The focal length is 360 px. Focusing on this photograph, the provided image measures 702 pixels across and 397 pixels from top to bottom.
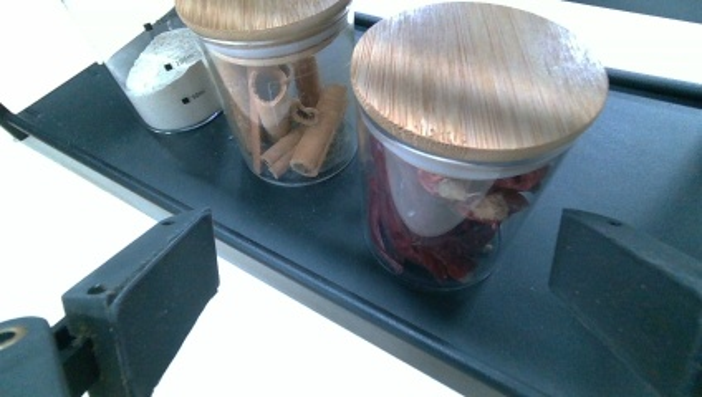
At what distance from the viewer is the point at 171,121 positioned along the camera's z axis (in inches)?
8.15

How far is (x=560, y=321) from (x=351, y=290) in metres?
0.083

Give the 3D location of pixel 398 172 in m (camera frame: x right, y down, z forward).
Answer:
(0.014, -0.007, 0.102)

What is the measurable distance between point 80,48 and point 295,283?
11.43 inches

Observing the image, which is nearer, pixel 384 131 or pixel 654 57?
pixel 384 131

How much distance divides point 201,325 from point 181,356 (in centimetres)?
1.4

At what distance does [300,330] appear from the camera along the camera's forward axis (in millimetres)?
155

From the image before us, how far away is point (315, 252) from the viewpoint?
16.4 centimetres

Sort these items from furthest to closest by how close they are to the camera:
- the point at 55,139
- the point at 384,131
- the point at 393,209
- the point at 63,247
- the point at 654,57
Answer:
1. the point at 654,57
2. the point at 55,139
3. the point at 63,247
4. the point at 393,209
5. the point at 384,131

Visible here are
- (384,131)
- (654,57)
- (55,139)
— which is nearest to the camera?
(384,131)

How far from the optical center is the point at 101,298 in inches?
2.24

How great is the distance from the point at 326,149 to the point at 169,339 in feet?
0.391

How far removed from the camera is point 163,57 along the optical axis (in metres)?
0.178

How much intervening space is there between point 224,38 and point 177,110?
9.9 cm

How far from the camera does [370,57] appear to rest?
0.103 m

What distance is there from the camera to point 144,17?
16.3 cm

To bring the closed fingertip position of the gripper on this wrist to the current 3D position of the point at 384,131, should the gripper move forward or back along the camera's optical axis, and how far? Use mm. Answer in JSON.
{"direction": "back", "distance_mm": 20}

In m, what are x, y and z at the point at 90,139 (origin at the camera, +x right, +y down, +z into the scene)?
(-0.157, -0.035, 0.216)

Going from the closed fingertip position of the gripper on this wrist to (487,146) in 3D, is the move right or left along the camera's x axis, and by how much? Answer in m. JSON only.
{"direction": "right", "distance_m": 0.022}

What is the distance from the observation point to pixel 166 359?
0.072 meters

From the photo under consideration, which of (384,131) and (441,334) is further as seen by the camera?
(441,334)

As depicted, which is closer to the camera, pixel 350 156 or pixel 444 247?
pixel 444 247

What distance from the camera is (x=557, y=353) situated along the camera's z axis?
13.4 centimetres

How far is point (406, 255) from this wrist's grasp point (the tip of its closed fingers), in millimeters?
33

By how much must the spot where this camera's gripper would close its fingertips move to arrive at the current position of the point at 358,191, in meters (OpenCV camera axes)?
(-0.005, -0.010, 0.071)

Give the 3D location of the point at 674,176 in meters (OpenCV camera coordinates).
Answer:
(0.161, -0.011, 0.178)

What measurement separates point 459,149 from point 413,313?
0.279 ft
